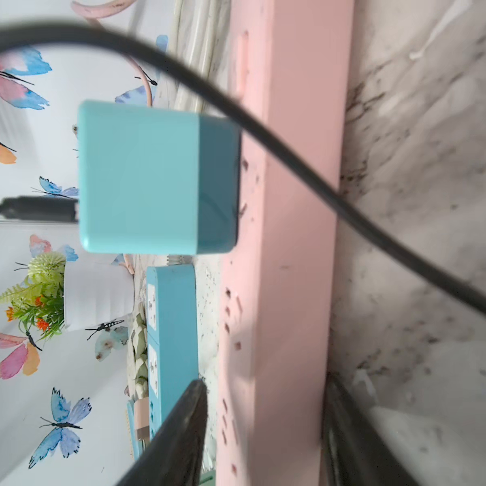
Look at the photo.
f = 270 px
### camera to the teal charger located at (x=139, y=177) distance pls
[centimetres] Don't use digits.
seven centimetres

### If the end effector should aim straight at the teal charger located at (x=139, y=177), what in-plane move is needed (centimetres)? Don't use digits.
left: three centimetres, then up: seven centimetres

